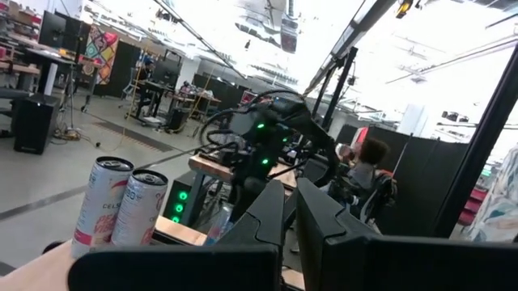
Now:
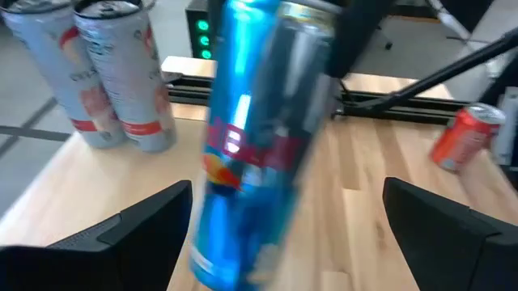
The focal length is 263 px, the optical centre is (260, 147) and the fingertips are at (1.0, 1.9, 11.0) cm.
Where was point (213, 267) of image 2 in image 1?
out of view
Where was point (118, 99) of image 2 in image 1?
[122, 227]
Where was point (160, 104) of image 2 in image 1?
[145, 239]
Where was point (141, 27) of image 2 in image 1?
[161, 192]
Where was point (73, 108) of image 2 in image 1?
[86, 223]
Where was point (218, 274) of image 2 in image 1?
out of view
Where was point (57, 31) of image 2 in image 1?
[115, 180]
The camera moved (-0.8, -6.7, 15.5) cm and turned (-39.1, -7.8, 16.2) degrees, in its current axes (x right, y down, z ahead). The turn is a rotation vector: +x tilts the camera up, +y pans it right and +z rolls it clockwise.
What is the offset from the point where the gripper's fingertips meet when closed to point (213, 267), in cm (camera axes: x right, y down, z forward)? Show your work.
In image 1: out of view, so can't triangulate
Depth by eye ≈ 12.3 cm
Right of the camera = (x − centre x) × depth / focal length = (213 − 260) × 12.3 / 263 = -2.2 cm
Down from the camera = (y − centre y) × depth / focal length = (267 − 147) × 12.3 / 263 = 5.6 cm
From the fingertips = (right, down, depth) − fingertips = (-2.2, 5.6, 12.3) − (1.0, 1.9, 11.0) = (-3.2, 3.7, 1.3) cm
If I closed now, would that point be between the fingertips? no
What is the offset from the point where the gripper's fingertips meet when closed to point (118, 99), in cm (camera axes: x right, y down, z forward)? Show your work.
In image 1: (122, 227)
Lens distortion: small
With the camera's turn undone = (122, 227) rotated by (39.1, 7.8, -16.2) degrees = (167, 72)
Parallax in x = 167 − 118 = 49 px
Pixels from centre = 167 − 260 = -93 px
Depth = (focal length × move right − pixels from centre × move ahead) / parallax = (263 × (-0.8) − (-93) × 15.5) / 49 = (-210.4 − (-1441.5)) / 49 = 1231.1 / 49 = 25.1 cm
Right of the camera = (x − centre x) × depth / focal length = (118 − 260) × 25.1 / 263 = -13.6 cm
Down from the camera = (y − centre y) × depth / focal length = (99 − 147) × 25.1 / 263 = -4.6 cm
From the fingertips = (right, down, depth) − fingertips = (-13.6, -4.6, 25.1) − (1.0, 1.9, 11.0) = (-14.6, -6.5, 14.1) cm
If I closed now, would that point be between the fingertips? no
